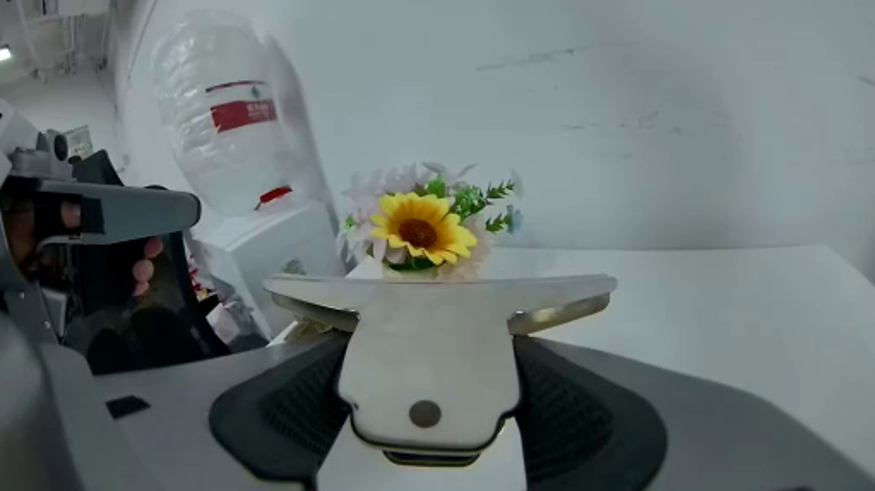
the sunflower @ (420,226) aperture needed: 8.7 cm.
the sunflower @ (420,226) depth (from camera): 23.6 cm.
